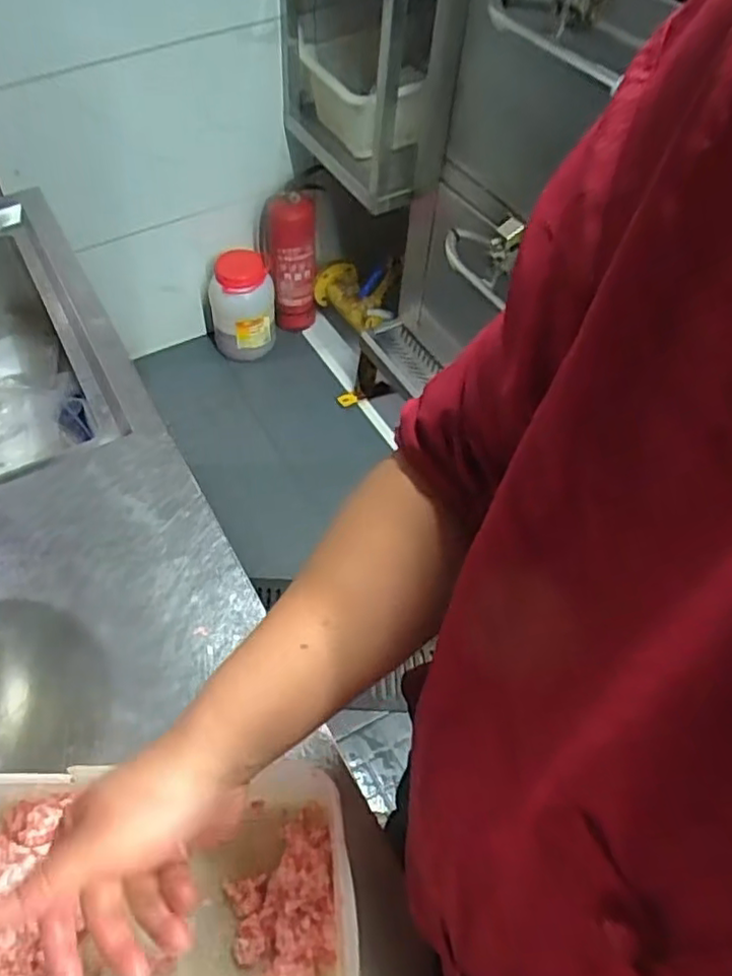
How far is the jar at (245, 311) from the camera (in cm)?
187.3
